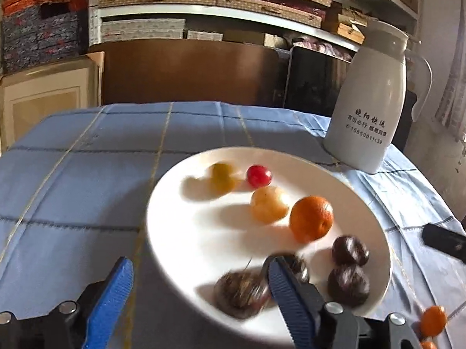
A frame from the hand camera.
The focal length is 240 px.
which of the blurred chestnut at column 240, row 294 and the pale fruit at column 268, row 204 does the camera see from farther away The pale fruit is more distant.
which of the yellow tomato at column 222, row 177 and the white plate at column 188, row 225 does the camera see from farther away The yellow tomato is more distant.
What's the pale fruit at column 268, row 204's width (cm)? It's about 3.6 centimetres across.
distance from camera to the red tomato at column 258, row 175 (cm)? Roughly 28.0 centimetres from the viewpoint.
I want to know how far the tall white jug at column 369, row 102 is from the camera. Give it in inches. Roughly 12.2 inches.
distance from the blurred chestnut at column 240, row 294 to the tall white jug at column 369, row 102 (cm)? Looks like 39.4 centimetres.
